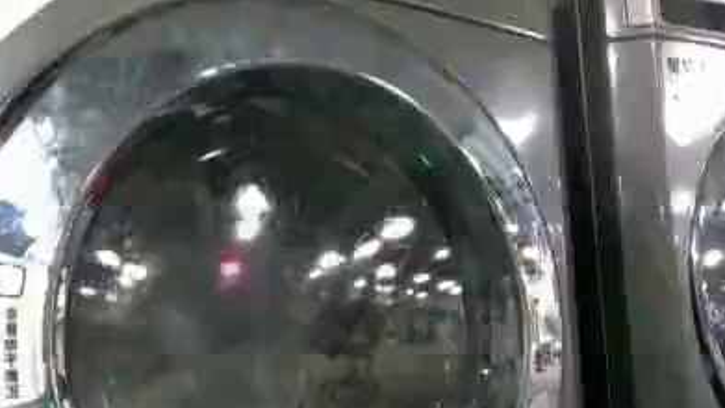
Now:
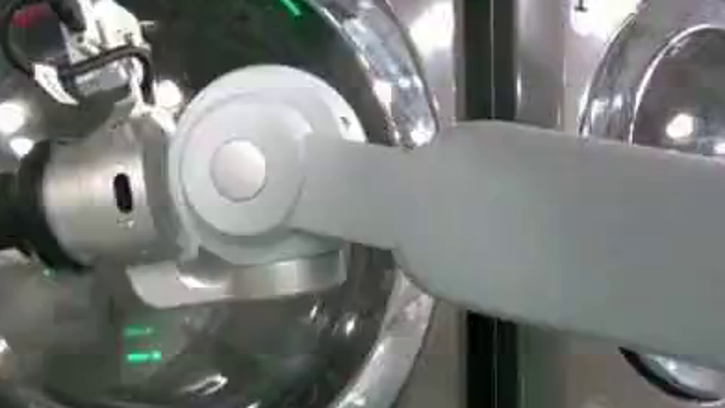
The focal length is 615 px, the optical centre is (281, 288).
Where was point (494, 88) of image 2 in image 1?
[594, 189]
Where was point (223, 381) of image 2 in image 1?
out of view
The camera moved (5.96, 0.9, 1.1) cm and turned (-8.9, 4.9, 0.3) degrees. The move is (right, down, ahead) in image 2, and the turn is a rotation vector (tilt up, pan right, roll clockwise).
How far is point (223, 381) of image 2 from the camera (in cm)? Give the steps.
Match in image 1: out of view, so can't triangulate
Depth ≈ 52.8 cm
